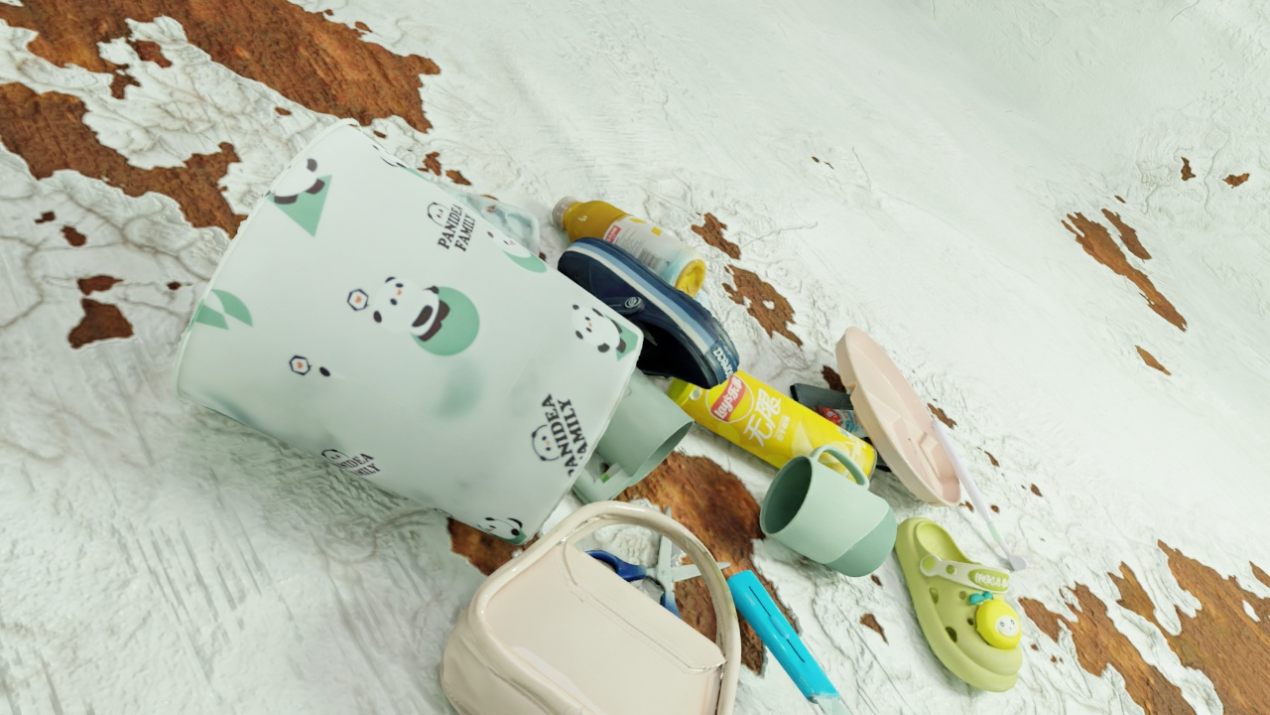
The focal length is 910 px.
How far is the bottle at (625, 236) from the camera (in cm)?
99.0
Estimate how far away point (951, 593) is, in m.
0.85
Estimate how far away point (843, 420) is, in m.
1.02
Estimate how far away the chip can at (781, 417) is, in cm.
92.3
